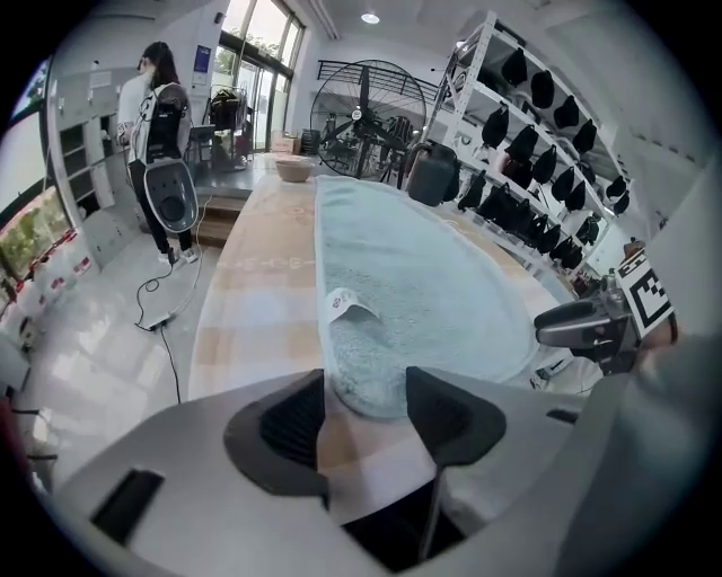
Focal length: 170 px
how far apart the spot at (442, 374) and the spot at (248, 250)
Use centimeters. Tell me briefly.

About 22.5 centimeters apart.

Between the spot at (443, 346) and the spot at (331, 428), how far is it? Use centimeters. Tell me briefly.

~11.1 centimeters

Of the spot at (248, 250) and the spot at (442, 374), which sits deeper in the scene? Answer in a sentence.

The spot at (248, 250) is the more distant one.

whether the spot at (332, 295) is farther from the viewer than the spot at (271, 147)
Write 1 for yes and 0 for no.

0

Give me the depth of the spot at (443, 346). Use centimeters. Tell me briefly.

About 13.8 centimeters from the camera.

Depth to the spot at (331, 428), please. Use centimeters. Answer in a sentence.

It's 8.6 centimeters away.

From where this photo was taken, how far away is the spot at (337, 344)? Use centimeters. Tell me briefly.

Somewhere near 12.6 centimeters.

